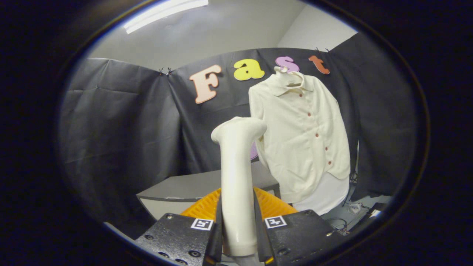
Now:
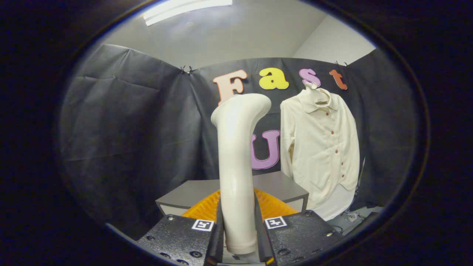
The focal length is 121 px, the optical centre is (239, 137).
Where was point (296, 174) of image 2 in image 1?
[270, 163]
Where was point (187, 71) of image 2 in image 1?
[166, 73]
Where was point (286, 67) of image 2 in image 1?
[262, 57]
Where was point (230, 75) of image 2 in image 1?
[205, 71]
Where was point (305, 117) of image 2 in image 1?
[274, 100]
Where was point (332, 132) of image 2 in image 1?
[309, 114]
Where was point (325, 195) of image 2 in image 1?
[311, 186]
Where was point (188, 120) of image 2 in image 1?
[167, 118]
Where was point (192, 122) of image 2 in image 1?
[172, 120]
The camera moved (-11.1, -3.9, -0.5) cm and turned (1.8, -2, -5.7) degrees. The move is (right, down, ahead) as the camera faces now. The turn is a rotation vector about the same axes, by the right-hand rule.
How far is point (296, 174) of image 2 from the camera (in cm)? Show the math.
Match in image 1: (270, 163)
Lens distortion: too large to triangulate
Depth by eye ≈ 43.2 cm
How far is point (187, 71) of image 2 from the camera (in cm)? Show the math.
Match in image 1: (166, 73)
Lens distortion: too large to triangulate
Depth by eye ≈ 87.6 cm
